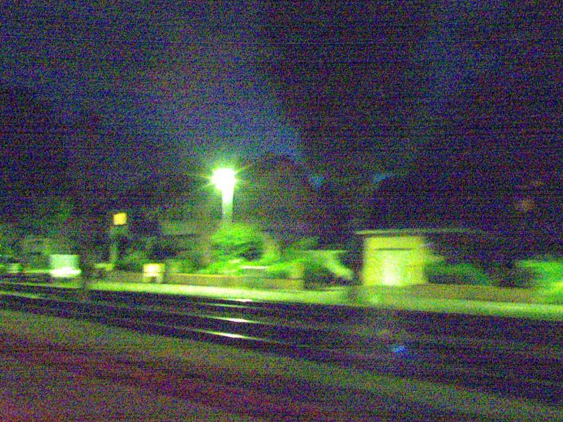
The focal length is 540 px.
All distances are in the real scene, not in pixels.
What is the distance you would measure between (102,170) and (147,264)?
84.2ft

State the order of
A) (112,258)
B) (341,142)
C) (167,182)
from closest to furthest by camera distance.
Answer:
(341,142)
(112,258)
(167,182)

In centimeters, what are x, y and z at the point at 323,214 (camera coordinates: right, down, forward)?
(375, 32, 4779)

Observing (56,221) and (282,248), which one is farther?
(282,248)

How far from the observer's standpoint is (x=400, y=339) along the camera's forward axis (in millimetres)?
10455

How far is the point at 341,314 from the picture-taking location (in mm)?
14256

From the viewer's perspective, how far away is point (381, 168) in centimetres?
1773

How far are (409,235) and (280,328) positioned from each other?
1764 cm

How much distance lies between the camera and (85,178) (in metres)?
18.4

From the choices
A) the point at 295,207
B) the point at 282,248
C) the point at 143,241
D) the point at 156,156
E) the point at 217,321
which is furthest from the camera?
the point at 143,241

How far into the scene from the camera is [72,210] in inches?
1309

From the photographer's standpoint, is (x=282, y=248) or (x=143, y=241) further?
(x=143, y=241)

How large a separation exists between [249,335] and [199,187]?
1447 inches

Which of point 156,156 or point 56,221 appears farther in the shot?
point 56,221

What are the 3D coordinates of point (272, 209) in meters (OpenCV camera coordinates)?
(-0.72, -0.08, 43.34)

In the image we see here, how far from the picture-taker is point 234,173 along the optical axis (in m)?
46.6

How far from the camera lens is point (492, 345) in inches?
367

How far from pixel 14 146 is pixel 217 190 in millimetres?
16503

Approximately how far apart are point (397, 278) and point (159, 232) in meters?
24.9

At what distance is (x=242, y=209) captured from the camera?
41.0 m

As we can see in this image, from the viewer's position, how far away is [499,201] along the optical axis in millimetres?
42095

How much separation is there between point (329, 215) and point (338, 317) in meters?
34.4

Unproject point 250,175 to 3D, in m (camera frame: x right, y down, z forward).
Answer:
(-2.50, -2.78, 44.00)
